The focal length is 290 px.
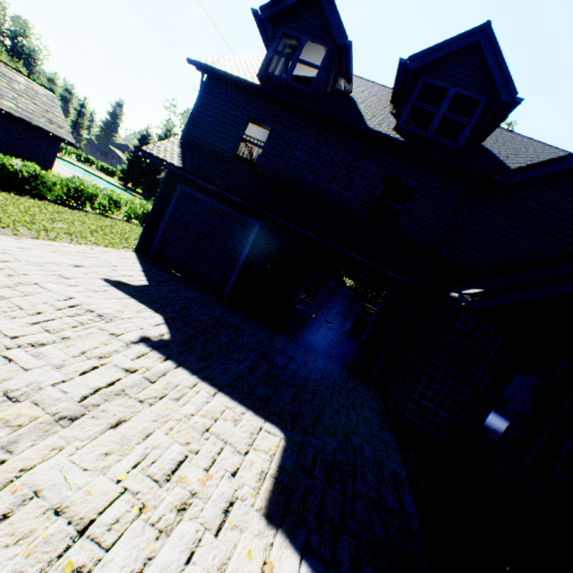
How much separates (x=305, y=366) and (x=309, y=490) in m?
4.01

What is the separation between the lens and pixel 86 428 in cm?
334

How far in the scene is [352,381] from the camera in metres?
8.43

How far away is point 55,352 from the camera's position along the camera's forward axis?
4.16 metres

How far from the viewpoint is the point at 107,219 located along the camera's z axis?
55.2 feet

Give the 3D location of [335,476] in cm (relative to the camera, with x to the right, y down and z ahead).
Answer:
(73, 285, 430)

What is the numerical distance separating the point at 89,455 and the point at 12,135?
66.7 ft

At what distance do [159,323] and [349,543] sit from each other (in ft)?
16.5

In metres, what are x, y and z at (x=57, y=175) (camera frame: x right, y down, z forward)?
(-12.91, -6.29, 16.17)

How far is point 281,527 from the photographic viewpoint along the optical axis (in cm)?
327

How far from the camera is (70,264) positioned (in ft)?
22.7

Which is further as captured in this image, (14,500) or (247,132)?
(247,132)

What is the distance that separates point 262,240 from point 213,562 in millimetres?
8217

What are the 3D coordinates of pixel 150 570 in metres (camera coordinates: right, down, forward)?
(-1.16, 2.44, 2.46)

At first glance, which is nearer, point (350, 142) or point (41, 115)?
point (350, 142)

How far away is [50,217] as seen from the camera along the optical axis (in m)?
10.9

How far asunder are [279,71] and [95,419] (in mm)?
12422

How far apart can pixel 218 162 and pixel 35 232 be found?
5607 mm

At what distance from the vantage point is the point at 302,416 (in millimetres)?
5379

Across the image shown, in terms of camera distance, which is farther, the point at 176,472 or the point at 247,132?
the point at 247,132

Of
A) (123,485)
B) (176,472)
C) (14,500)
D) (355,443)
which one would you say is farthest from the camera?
(355,443)

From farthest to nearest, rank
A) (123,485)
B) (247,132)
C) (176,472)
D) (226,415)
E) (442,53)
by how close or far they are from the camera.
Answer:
1. (247,132)
2. (442,53)
3. (226,415)
4. (176,472)
5. (123,485)

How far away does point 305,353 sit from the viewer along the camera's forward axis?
8.90 m
